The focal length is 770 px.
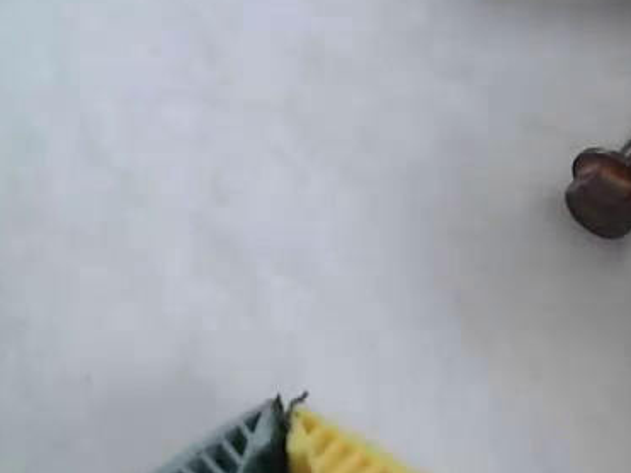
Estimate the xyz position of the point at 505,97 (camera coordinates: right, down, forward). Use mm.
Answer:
(43, -31, 176)

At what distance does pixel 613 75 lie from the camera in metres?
0.173

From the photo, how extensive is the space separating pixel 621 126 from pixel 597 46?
0.021m

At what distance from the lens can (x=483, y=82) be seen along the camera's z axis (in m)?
0.178

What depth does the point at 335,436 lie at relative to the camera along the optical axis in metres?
0.118

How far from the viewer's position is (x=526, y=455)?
14.6cm

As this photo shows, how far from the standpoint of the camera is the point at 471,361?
0.155 m

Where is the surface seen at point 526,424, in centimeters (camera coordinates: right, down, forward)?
(4.1, 3.7, 14.8)

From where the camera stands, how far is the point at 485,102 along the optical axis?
0.176 m

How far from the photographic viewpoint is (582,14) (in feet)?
0.591

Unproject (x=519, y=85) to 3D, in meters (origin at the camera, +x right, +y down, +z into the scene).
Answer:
(0.046, -0.034, 0.176)

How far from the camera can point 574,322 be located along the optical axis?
0.506 ft

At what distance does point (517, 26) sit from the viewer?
18.2 cm
